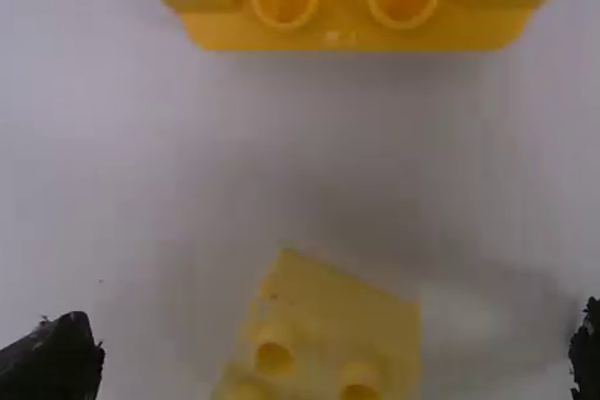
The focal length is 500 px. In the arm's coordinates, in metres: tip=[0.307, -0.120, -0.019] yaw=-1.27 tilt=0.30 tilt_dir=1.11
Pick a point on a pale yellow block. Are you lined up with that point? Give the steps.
Pale yellow block: pixel (322, 363)
Spot straight below the gripper: (331, 343)
Offset right in the picture ≈ 0.000 m
Offset up in the picture ≈ 0.000 m
Picture right, in the arm's axes = (cos(yaw), sin(yaw)) = (cos(-1.27), sin(-1.27)) = (0.296, -0.955)
Picture up, in the arm's axes = (-sin(yaw), cos(yaw)) = (0.955, 0.296)
Move = offset right · picture right + offset up · picture up = 0.000 · (0.296, -0.955) + 0.000 · (0.955, 0.296) = (0.000, 0.000) m
New position = tip + move = (0.307, -0.120) + (0.000, 0.000) = (0.307, -0.120) m
Distance to move = √(0.000² + 0.000²) = 0.000 m
Lined up (within 0.02 m)? 0.000 < 0.02, so yes
